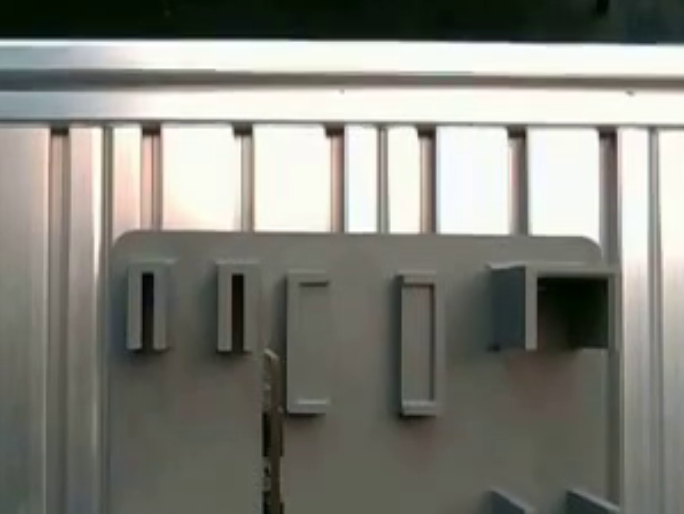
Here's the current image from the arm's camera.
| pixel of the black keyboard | not in frame |
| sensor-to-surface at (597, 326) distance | 374 millimetres |
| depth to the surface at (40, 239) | 377 millimetres |
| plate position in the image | (366, 480) |
